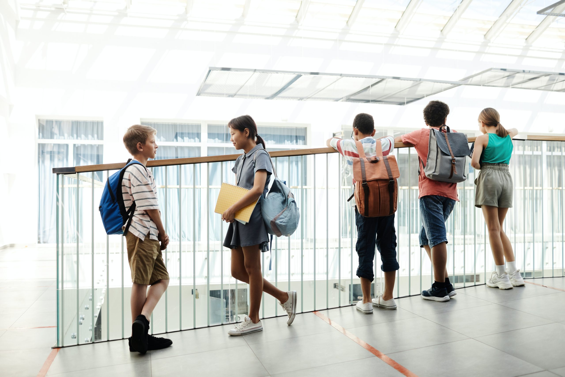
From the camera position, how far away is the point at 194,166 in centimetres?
274

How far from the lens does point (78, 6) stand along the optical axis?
8594mm

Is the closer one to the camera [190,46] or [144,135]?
[144,135]

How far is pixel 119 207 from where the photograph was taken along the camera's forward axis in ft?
7.16

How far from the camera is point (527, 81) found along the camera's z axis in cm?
812

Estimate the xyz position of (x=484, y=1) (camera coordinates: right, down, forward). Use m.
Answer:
(4.57, -4.21, 9.91)

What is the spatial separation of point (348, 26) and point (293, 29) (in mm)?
1290

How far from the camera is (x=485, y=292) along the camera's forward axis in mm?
3025

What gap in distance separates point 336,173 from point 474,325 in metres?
3.61

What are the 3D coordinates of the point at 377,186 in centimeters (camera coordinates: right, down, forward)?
(55, -1, 254)

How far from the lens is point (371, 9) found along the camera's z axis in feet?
32.0

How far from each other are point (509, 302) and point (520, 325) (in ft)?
1.61

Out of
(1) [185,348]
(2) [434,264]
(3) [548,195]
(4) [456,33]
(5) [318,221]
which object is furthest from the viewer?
(4) [456,33]

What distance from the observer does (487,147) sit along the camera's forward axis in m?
2.99

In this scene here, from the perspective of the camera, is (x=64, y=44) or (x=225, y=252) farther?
(x=64, y=44)

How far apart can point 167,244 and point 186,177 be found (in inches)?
228

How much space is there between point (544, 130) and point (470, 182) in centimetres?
888

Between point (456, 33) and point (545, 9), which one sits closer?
point (545, 9)

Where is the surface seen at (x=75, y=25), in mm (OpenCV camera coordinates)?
(-4063, -3190, 8625)

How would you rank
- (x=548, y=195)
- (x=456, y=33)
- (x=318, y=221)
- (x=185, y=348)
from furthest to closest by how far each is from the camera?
(x=456, y=33), (x=318, y=221), (x=548, y=195), (x=185, y=348)

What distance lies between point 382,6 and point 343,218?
7.67m

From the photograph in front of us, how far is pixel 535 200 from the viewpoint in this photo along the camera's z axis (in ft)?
12.6

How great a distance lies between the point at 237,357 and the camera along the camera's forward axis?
207 centimetres
